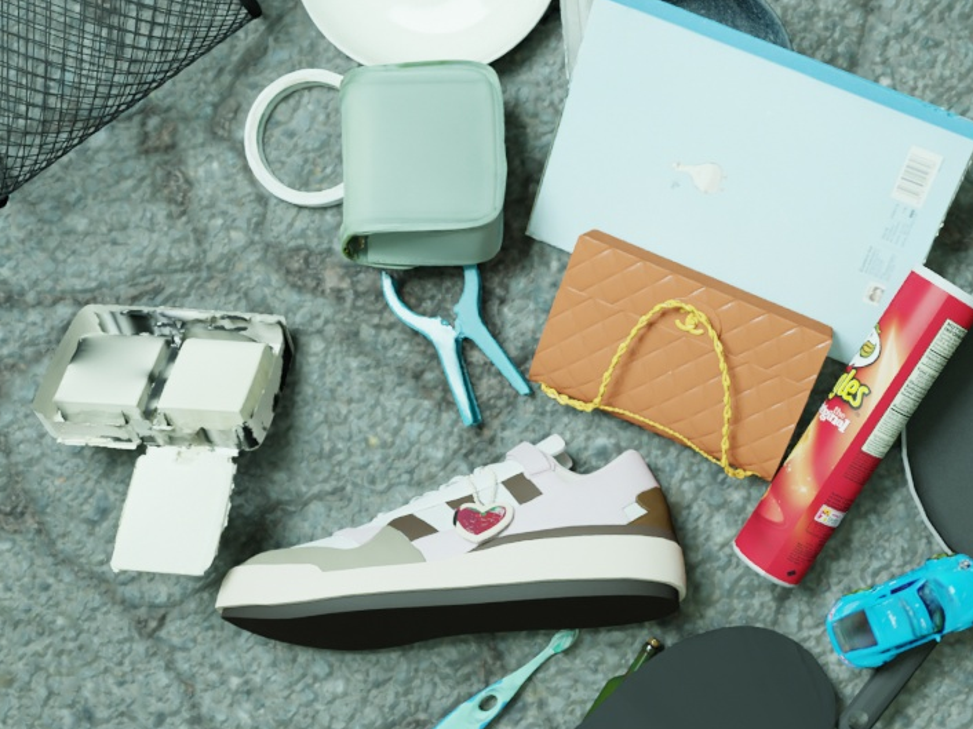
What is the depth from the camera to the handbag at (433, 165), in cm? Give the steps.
Edges: (423, 62), (423, 267)
Actual size parallel to the image plane ≈ 13.2 cm
Size in pixels = 267 − 62 = 205 px
Focal length ≈ 1260 px
Distance = focal length × actual size / size in pixels = 1260 × 13.2 / 205 = 81.1 cm
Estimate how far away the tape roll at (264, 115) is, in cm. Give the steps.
Edges: (300, 69), (300, 207)
Actual size parallel to the image plane ≈ 9.4 cm
Size in pixels = 207 − 69 = 138 px
Distance = focal length × actual size / size in pixels = 1260 × 9.4 / 138 = 85.8 cm
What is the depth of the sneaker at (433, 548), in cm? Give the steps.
Edges: (217, 595), (681, 548)
Actual size parallel to the image plane ≈ 29.7 cm
Size in pixels = √((681 − 217)² + (595 − 548)²) = 466 px
Distance = focal length × actual size / size in pixels = 1260 × 29.7 / 466 = 80.3 cm
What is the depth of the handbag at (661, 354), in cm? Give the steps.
Edges: (550, 308), (803, 412)
Actual size parallel to the image plane ≈ 17.6 cm
Size in pixels = √((803 − 550)² + (412 − 308)²) = 274 px
Distance = focal length × actual size / size in pixels = 1260 × 17.6 / 274 = 80.9 cm
